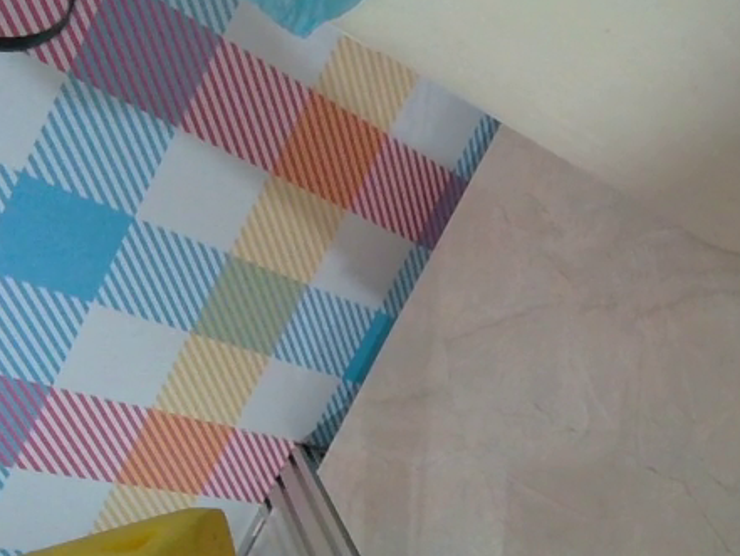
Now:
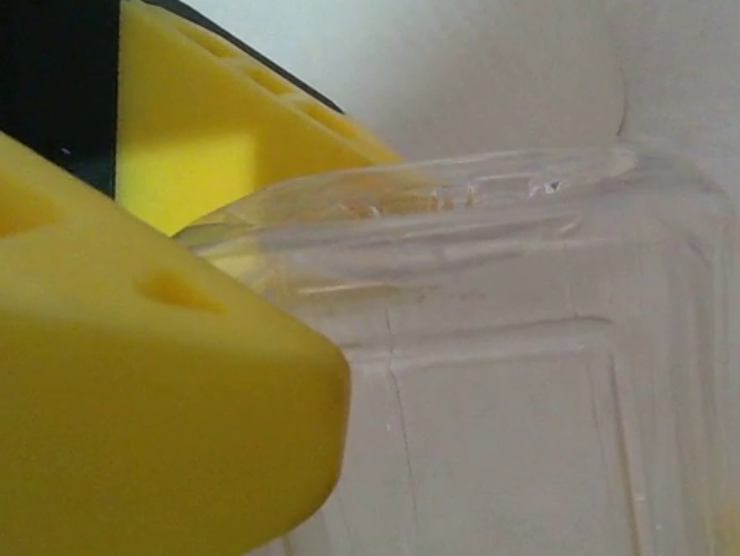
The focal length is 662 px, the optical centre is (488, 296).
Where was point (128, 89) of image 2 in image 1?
out of view
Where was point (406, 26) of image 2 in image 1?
out of view
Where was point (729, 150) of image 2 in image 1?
out of view
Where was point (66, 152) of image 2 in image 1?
out of view
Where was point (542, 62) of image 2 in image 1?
out of view
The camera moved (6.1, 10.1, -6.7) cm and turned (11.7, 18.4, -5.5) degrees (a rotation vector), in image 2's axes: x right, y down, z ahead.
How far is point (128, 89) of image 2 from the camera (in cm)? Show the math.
Match in image 1: out of view, so can't triangulate
Depth by eye ≈ 10.8 cm
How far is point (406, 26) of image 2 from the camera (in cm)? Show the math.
Match in image 1: out of view, so can't triangulate
Depth by eye ≈ 32.7 cm
